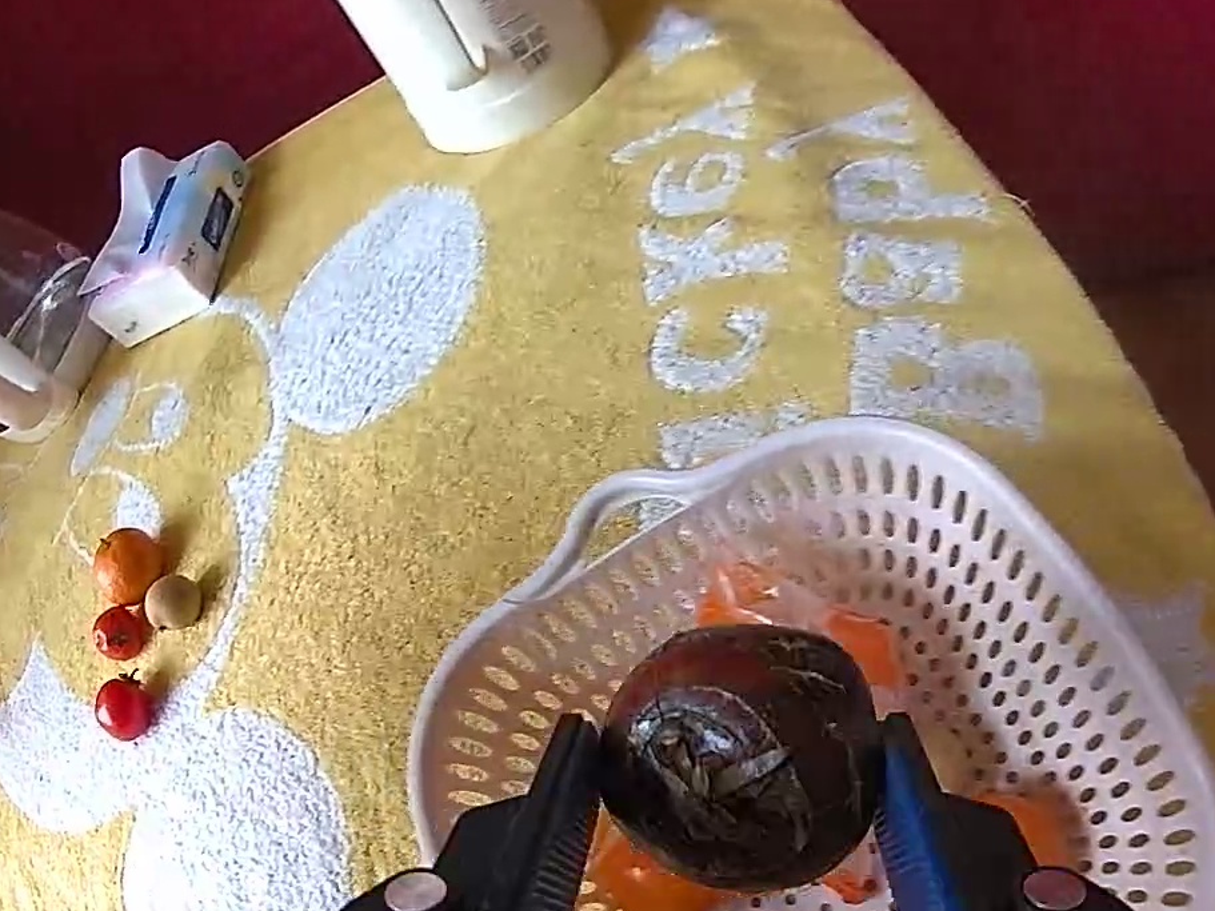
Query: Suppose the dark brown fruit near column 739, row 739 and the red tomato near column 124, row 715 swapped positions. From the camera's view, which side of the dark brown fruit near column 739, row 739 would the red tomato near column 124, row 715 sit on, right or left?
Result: right
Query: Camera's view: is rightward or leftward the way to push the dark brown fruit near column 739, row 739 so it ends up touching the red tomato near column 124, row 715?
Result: leftward
